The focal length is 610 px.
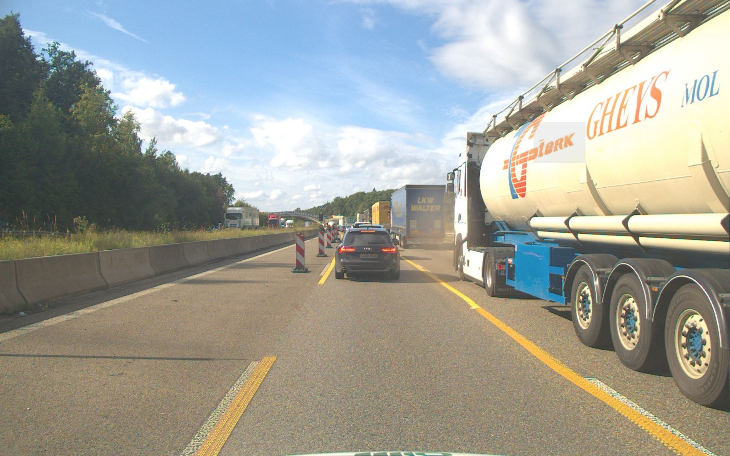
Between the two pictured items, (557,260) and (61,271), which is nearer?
(557,260)

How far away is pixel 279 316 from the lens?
33.9 feet

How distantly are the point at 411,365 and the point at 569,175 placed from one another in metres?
3.76

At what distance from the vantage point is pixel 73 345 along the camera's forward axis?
7.65 m

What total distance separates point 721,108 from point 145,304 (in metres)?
10.1

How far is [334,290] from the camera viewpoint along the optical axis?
14554 mm

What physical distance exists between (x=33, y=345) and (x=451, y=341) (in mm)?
5311

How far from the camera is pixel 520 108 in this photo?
1170cm

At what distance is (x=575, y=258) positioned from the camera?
9281mm

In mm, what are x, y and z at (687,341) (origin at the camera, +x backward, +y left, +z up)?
(-5679, -2929, -1029)

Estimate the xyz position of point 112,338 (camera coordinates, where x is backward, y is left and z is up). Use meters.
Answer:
(-8.18, 3.44, -1.46)

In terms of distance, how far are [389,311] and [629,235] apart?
4.91 meters

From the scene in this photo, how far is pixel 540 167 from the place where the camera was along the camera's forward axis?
10.00m

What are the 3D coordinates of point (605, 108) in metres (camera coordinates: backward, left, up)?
(-7.45, -2.85, 1.34)

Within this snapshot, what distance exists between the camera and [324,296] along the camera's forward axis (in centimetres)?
1325

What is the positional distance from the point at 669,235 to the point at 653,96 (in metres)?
1.38

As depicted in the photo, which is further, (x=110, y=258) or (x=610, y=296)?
(x=110, y=258)

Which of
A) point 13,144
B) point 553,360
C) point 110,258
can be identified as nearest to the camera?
point 553,360

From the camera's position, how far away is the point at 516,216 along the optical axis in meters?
12.8

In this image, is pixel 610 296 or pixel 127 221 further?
pixel 127 221

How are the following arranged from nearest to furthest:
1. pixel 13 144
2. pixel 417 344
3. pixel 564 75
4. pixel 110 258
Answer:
pixel 417 344
pixel 564 75
pixel 110 258
pixel 13 144

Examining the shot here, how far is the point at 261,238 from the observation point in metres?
38.9

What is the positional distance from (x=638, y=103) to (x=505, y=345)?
3310mm
